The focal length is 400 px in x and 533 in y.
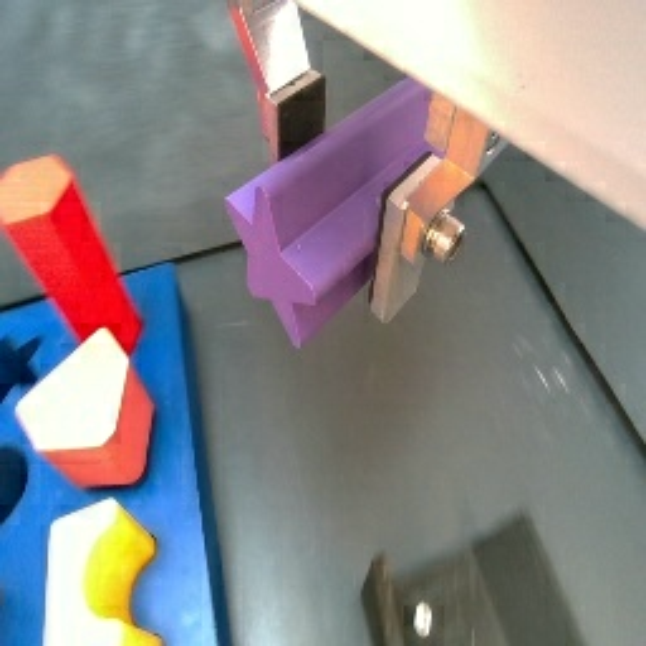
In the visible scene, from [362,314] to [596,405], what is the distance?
19.5 cm

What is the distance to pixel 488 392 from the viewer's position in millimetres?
317

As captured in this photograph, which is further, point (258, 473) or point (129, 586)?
point (258, 473)

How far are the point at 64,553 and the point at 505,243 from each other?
0.395 metres

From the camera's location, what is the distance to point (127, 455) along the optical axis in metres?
0.213

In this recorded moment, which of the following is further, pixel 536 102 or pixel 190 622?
pixel 190 622

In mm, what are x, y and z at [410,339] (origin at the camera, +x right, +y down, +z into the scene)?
(81, 9, 341)

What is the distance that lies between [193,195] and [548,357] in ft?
1.092

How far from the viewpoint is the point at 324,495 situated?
28.2 centimetres

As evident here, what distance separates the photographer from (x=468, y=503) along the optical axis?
0.913 ft

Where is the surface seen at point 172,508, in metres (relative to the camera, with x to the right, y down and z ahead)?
(-0.083, 0.080, 0.229)

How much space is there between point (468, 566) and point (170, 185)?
1.096 feet

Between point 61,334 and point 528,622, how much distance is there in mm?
337

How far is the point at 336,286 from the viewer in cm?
13.9

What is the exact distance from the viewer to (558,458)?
29.2cm

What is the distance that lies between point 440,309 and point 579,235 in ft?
0.424

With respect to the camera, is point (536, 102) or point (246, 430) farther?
point (246, 430)

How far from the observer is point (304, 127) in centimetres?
14.5

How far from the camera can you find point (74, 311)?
0.239 metres

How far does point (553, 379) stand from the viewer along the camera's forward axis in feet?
1.055

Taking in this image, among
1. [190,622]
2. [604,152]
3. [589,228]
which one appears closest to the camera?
[604,152]

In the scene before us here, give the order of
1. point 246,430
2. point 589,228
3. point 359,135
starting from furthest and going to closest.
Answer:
point 589,228, point 246,430, point 359,135

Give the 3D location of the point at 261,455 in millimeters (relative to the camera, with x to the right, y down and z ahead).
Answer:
(-41, 73, 295)
